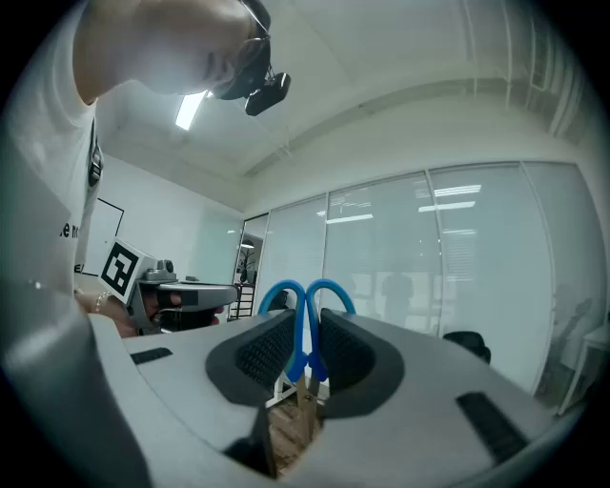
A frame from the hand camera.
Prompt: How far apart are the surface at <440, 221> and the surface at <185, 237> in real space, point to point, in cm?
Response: About 320.3 cm.

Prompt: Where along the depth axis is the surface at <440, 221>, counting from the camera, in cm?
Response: I'd estimate 88.4 cm.

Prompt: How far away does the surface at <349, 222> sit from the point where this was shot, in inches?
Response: I'd estimate 54.7 in.

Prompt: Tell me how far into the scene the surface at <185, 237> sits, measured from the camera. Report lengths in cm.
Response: It's 194.8 cm away.

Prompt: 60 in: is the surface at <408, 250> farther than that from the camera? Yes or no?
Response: no

